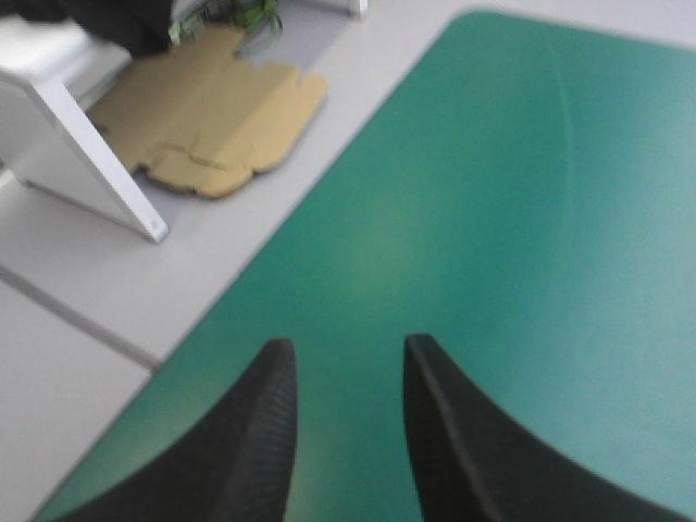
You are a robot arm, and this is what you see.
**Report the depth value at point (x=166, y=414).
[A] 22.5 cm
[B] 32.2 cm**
B

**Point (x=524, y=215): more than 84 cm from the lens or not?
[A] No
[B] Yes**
A

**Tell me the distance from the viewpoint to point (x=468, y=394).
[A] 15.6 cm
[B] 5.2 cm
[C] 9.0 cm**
C

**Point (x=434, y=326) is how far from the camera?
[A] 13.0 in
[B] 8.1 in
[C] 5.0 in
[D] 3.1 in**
A

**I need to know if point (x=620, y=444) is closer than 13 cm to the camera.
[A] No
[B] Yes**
A

